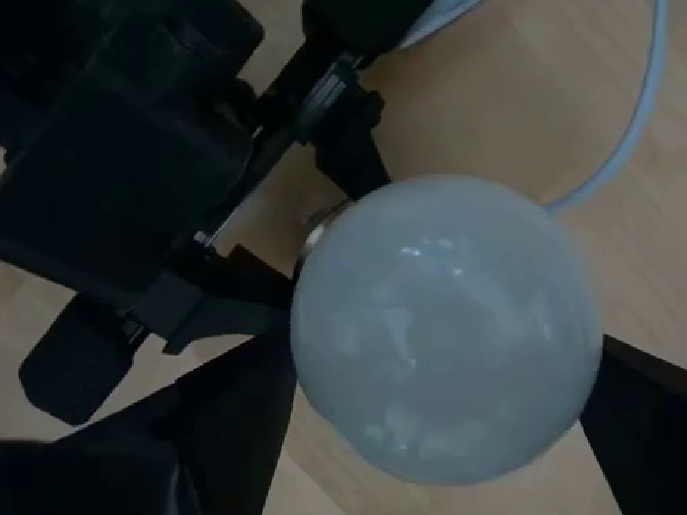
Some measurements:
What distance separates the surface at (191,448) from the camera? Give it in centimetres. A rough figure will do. 6 centimetres
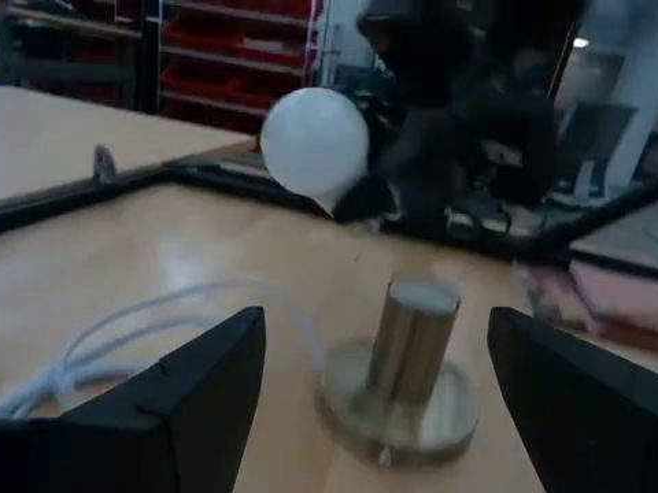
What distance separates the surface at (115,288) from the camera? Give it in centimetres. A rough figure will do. 34 centimetres
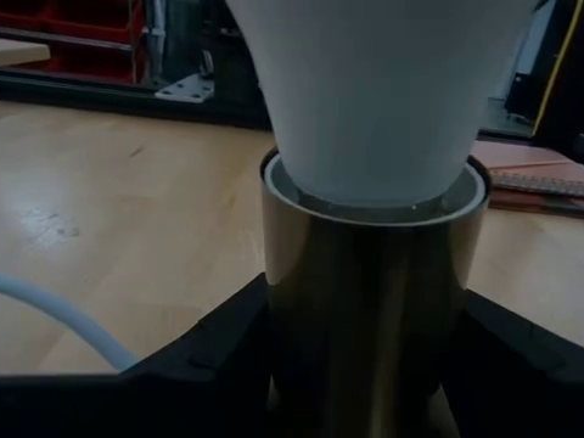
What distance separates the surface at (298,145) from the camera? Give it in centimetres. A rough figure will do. 6 centimetres
